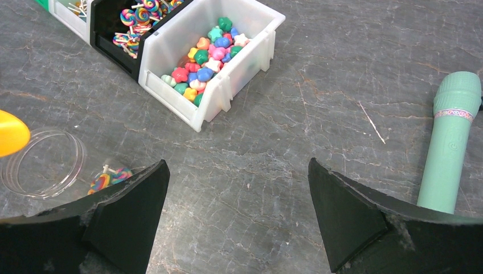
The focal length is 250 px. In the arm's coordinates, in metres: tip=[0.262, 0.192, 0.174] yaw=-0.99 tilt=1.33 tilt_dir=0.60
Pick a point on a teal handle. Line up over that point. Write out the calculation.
Teal handle: at (458, 94)
Where the gripper would land: (247, 210)
Offset right in the image ≈ 0.260 m
Offset up in the image ≈ 0.127 m
Image right, in the arm's axes = (cos(yaw), sin(yaw)) = (cos(-0.99), sin(-0.99)) = (0.549, -0.836)
Image up, in the arm's axes = (-sin(yaw), cos(yaw)) = (0.836, 0.549)
Move = offset right · image right + offset up · image up = 0.260 · (0.549, -0.836) + 0.127 · (0.836, 0.549) = (0.249, -0.148) m
Target = tip + move = (0.262, 0.192) + (0.249, -0.148) = (0.511, 0.044) m
Distance to move = √(0.249² + (-0.148)²) = 0.290 m
Lined up before moving (within 0.02 m)? 0.290 ≥ 0.02, so no
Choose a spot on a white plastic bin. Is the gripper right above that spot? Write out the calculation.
White plastic bin: at (256, 19)
Where the gripper would land: (247, 210)
Offset right in the image ≈ 0.017 m
Offset up in the image ≈ 0.251 m
Image right, in the arm's axes = (cos(yaw), sin(yaw)) = (cos(-0.99), sin(-0.99)) = (0.549, -0.836)
Image up, in the arm's axes = (-sin(yaw), cos(yaw)) = (0.836, 0.549)
Move = offset right · image right + offset up · image up = 0.017 · (0.549, -0.836) + 0.251 · (0.836, 0.549) = (0.219, 0.124) m
Target = tip + move = (0.262, 0.192) + (0.219, 0.124) = (0.481, 0.316) m
Distance to move = √(0.219² + 0.124²) = 0.252 m
Lined up (within 0.02 m)? 0.252 ≥ 0.02, so no
